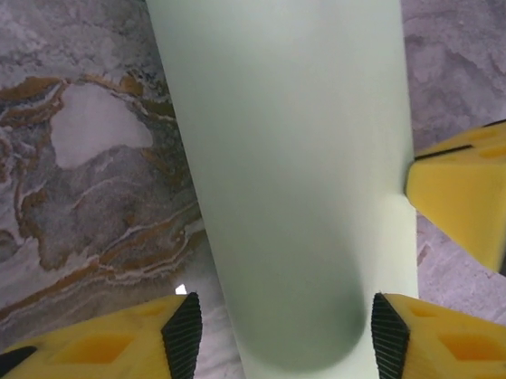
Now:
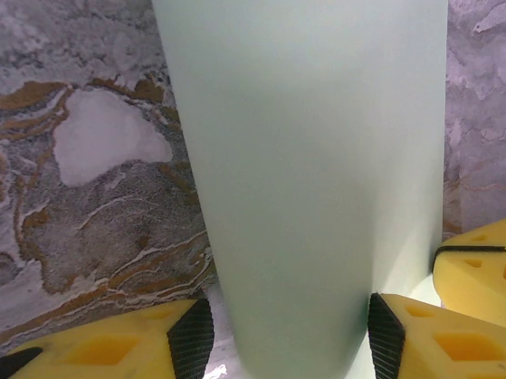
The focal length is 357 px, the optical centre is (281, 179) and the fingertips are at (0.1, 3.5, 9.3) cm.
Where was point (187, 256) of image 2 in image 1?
[169, 233]
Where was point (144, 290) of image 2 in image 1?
[131, 266]
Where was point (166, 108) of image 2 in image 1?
[146, 100]
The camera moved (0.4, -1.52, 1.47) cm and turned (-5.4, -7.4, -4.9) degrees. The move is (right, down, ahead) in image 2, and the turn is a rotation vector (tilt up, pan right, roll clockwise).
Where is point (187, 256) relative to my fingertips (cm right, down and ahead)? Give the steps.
In image 1: (169, 233)
Lens distortion: small
Without the rotation = (169, 233) rotated by (5.4, 7.4, 4.9) degrees = (216, 190)
Shift in y = 190 - 256 = -66 px
Pixels from centre = 190 - 179 = 11 px
Depth = (focal length * move down - pixels from centre * move ahead) / shift = (357 * (-1.52) - 11 * 1.47) / (-66) = (-542.64 - 16.17) / (-66) = -558.81 / (-66) = 8.5 cm
Right of the camera = (x - centre x) * depth / focal length = (187 - 281) * 8.5 / 357 = -2.2 cm
Down from the camera = (y - centre y) * depth / focal length = (256 - 179) * 8.5 / 357 = 1.8 cm
Offset = (right, down, depth) - fingertips = (-2.2, 1.8, 8.5) - (0.1, 3.5, 9.3) = (-2.3, -1.7, -0.8) cm
Between the fingers? no
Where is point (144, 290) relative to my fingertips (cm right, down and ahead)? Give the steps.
In image 1: (131, 266)
Lens distortion: small
Without the rotation = (131, 266) rotated by (5.4, 7.4, 4.9) degrees = (180, 218)
Shift in y = 218 - 290 = -72 px
Pixels from centre = 218 - 179 = 39 px
Depth = (focal length * move down - pixels from centre * move ahead) / shift = (357 * (-1.52) - 39 * 1.47) / (-72) = (-542.64 - 57.33) / (-72) = -599.97 / (-72) = 8.3 cm
Right of the camera = (x - centre x) * depth / focal length = (144 - 281) * 8.3 / 357 = -3.2 cm
Down from the camera = (y - centre y) * depth / focal length = (290 - 179) * 8.3 / 357 = 2.6 cm
Offset = (right, down, depth) - fingertips = (-3.2, 2.6, 8.3) - (0.1, 3.5, 9.3) = (-3.3, -0.9, -1.0) cm
Between the fingers? maybe
